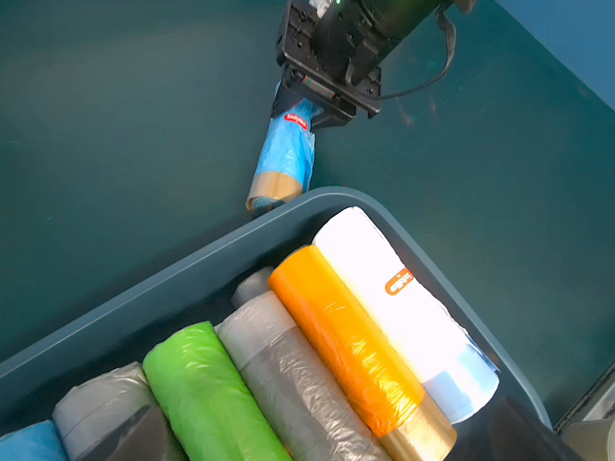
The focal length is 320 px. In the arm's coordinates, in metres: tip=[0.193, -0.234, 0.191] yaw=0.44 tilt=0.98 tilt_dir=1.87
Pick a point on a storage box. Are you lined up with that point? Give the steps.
Storage box: pixel (168, 274)
Going straight down, the gripper lands at: (288, 408)
Gap right in the picture ≈ -0.079 m
Gap up in the picture ≈ 0.071 m
Picture right, in the arm's axes = (cos(yaw), sin(yaw)) = (cos(0.44), sin(0.44)) = (0.905, 0.426)
Picture up, in the arm's axes = (-sin(yaw), cos(yaw)) = (-0.426, 0.905)
Move = gap right · picture right + gap up · picture up = -0.079 · (0.905, 0.426) + 0.071 · (-0.426, 0.905) = (-0.102, 0.031) m
Goal = tip + move = (0.193, -0.234) + (-0.102, 0.031) = (0.091, -0.203) m
Length of the move = √((-0.102)² + 0.031²) = 0.107 m
Lined up (within 0.02 m)? 0.107 ≥ 0.02, so no
